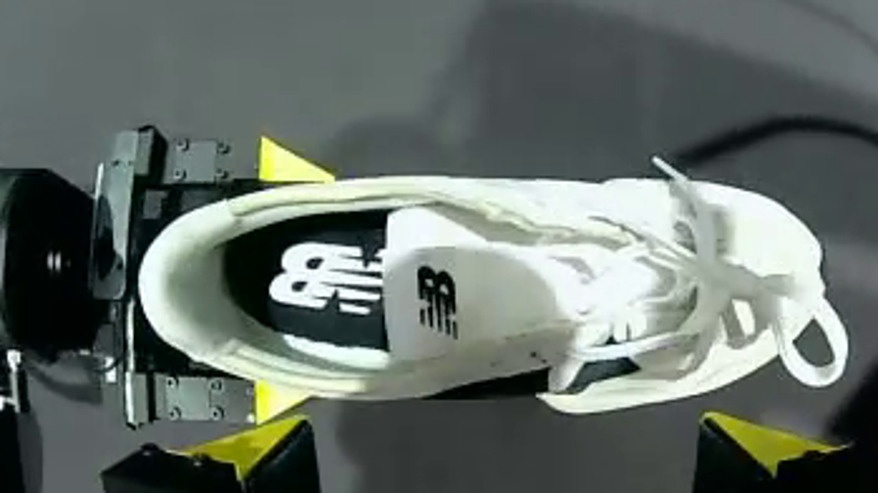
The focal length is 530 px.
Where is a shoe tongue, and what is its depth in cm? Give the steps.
Location: (464, 285)
Edges: (484, 220), (484, 343)
Span in the image = 343 - 220 = 123 px
Real span ≈ 4.0 cm
Depth = focal length · real span / span in the image = 530 · 4.0 / 123 = 17.2 cm
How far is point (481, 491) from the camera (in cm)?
25.3
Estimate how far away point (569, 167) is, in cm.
27.4
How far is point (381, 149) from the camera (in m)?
0.264
